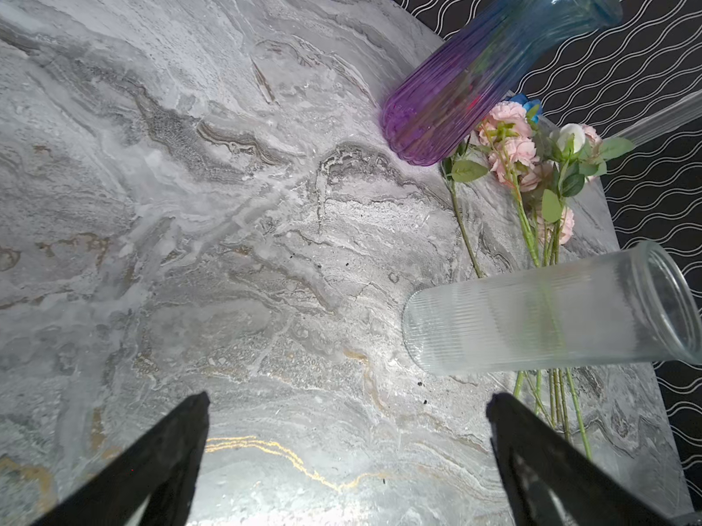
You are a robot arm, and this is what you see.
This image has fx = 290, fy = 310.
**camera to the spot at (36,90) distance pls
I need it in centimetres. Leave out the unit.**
20.8

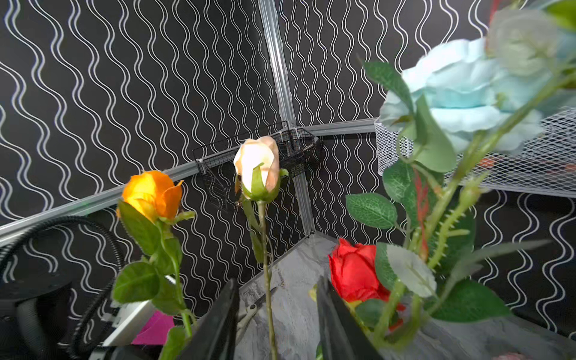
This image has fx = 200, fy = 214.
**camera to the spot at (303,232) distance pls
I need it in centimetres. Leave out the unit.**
88.4

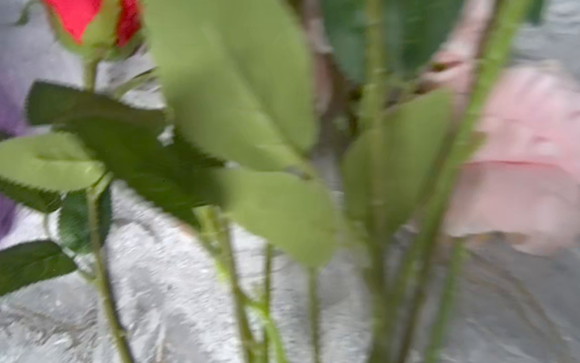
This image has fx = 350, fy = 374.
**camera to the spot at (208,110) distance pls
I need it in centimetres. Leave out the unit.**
10.9

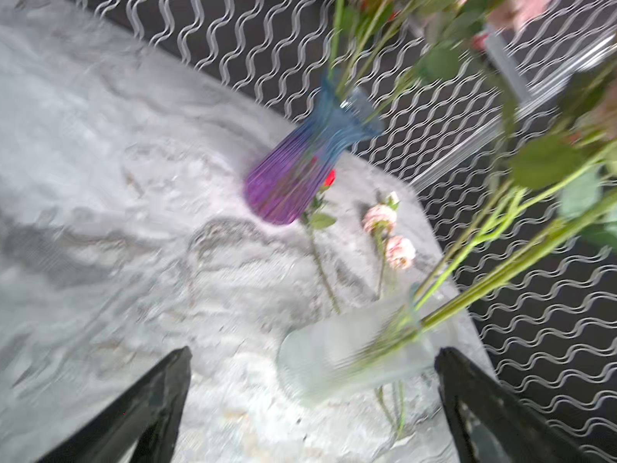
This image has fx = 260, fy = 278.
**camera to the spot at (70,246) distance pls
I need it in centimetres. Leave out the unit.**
26.4

